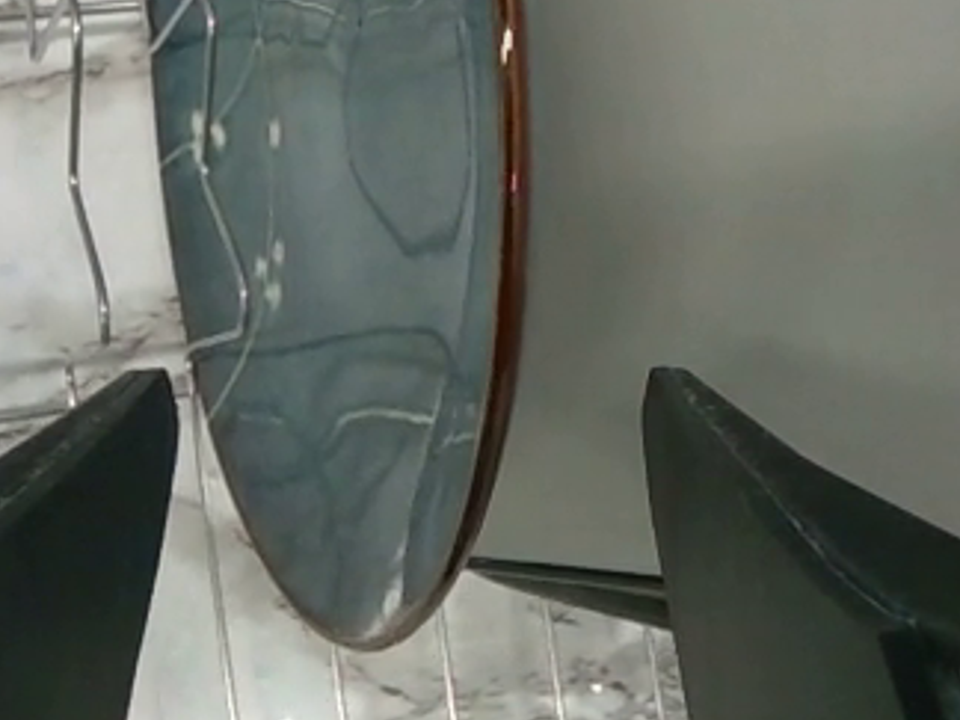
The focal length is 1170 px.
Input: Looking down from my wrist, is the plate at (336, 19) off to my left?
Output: yes
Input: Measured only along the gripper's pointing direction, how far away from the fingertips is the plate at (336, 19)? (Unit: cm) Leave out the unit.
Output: 9.6
